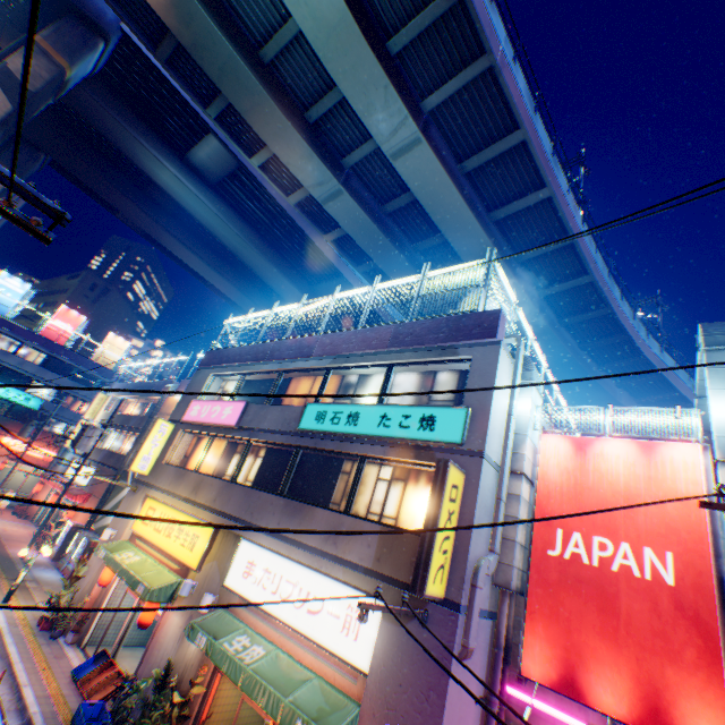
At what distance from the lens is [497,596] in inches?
325

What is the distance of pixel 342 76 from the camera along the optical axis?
50.8 feet

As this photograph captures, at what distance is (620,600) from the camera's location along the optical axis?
676 cm

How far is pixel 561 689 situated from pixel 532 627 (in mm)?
953

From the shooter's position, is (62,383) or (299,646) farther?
(62,383)

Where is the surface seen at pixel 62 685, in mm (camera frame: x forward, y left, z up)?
(10812, 8937, -9647)

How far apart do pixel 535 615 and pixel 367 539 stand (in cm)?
372

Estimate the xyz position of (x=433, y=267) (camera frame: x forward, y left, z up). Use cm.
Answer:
(2602, -508, 679)

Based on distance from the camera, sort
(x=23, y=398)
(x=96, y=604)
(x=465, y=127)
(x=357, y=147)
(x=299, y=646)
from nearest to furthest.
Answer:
1. (x=299, y=646)
2. (x=96, y=604)
3. (x=465, y=127)
4. (x=357, y=147)
5. (x=23, y=398)

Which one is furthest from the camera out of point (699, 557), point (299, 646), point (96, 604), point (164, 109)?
point (164, 109)

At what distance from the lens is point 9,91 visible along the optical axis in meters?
15.9

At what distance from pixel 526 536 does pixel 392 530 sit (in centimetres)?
647

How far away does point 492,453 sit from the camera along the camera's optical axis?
8.45 metres

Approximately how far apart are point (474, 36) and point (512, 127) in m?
4.03

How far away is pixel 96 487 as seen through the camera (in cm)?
2622

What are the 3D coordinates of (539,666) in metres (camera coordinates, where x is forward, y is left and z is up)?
(6.92, -3.38, -5.80)

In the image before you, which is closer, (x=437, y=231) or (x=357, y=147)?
(x=357, y=147)

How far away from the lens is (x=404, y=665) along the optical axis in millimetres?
6812

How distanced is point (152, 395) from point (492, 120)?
29016 mm

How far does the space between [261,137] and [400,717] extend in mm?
23018

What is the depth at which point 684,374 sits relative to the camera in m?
31.3

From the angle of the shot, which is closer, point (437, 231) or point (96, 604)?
point (96, 604)

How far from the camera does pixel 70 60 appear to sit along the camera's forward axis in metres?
17.6
